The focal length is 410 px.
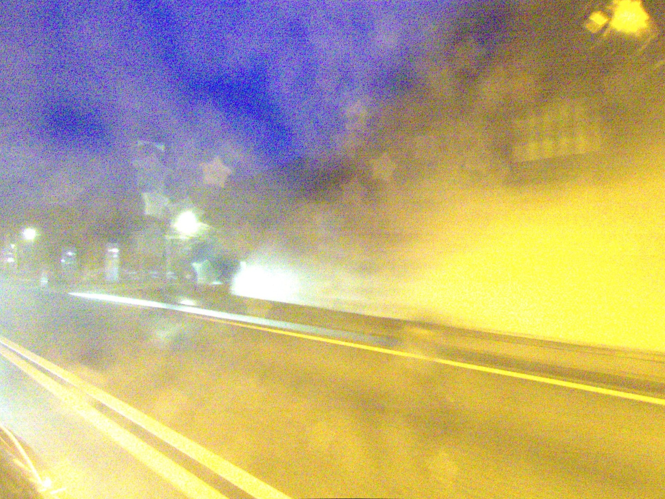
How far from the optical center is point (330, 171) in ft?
32.4

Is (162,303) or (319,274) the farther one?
(162,303)

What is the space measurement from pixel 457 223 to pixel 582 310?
8.23 ft

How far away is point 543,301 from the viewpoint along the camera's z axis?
6118 mm

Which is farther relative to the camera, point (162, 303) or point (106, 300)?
point (106, 300)

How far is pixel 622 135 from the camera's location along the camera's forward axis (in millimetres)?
5405

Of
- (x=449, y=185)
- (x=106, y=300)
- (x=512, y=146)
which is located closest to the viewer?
(x=512, y=146)

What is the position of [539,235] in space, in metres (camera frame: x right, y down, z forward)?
(3.21, -0.21, 6.26)

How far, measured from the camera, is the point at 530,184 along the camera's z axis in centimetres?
634

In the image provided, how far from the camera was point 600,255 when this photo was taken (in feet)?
18.4

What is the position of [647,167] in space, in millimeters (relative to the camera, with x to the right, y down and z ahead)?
(4145, -1042, 5243)

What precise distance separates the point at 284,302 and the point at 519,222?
654cm

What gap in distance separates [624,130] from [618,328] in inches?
101

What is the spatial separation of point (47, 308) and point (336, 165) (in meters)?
9.16

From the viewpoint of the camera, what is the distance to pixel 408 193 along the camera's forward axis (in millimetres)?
8180

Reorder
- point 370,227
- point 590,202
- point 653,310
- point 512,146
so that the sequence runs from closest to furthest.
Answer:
point 653,310 < point 590,202 < point 512,146 < point 370,227

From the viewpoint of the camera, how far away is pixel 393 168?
8.38 meters

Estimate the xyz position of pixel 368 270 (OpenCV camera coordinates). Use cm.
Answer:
(80, 45, 897)

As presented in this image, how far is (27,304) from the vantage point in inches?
523

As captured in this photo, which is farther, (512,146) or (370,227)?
(370,227)

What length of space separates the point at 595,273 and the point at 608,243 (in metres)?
0.45

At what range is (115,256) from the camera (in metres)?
66.2

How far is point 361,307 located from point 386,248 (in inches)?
53.8
